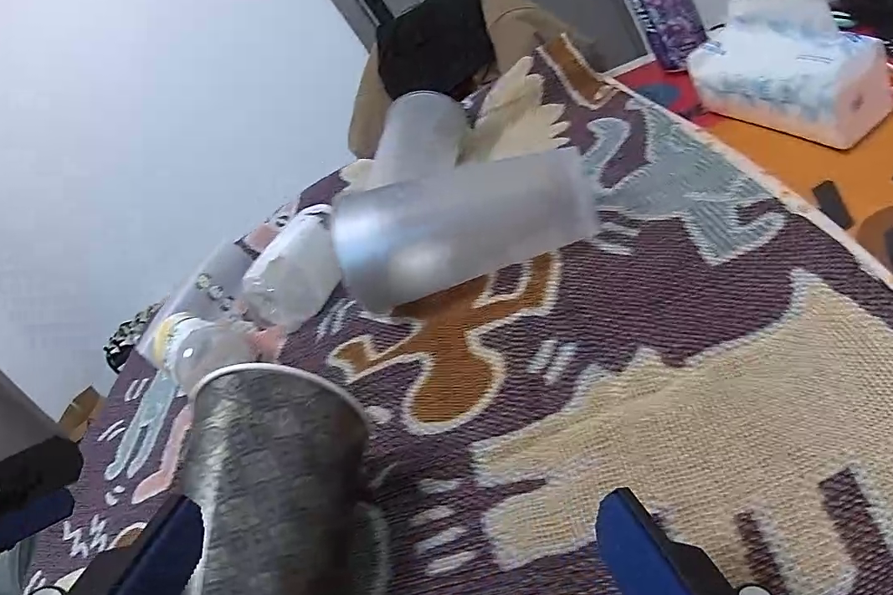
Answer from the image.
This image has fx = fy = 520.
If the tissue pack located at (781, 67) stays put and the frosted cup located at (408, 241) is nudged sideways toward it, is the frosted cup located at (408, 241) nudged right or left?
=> right
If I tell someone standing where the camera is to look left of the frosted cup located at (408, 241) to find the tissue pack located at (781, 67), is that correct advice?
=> no
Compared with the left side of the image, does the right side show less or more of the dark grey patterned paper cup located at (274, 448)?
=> less
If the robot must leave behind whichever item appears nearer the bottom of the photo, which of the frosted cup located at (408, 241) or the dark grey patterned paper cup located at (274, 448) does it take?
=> the frosted cup
